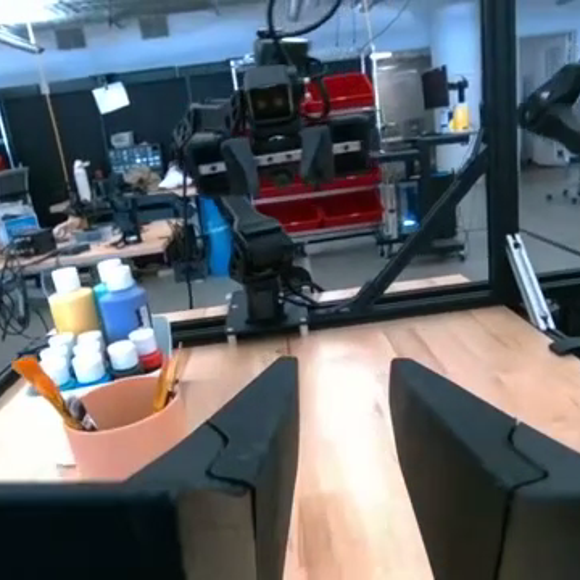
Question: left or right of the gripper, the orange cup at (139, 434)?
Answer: left

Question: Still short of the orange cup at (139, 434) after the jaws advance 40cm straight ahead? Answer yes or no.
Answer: no

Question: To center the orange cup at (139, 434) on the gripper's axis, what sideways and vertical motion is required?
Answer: left: 10.7cm, then down: 13.0cm

